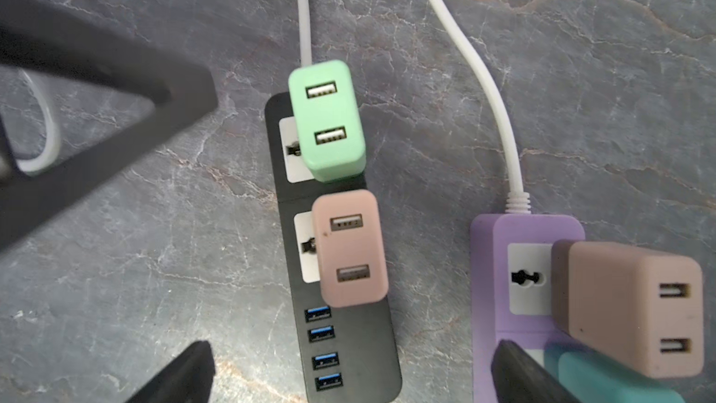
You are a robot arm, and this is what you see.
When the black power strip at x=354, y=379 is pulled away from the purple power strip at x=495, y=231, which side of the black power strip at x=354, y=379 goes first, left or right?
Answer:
Left.
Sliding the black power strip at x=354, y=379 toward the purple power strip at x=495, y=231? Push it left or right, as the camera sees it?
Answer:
Right.
